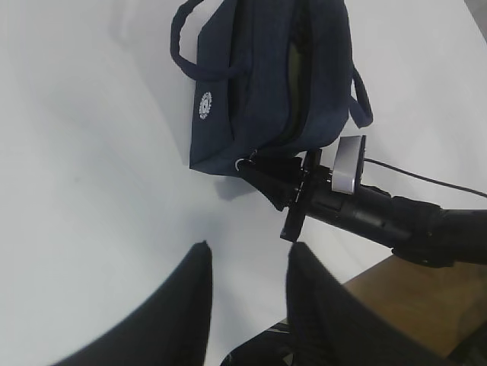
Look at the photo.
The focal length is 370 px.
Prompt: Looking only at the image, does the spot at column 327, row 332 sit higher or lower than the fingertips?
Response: lower

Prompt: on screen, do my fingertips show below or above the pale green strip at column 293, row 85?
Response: below

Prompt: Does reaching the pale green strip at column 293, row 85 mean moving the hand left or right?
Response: right

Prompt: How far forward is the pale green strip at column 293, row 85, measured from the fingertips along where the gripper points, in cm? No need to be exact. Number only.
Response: 21

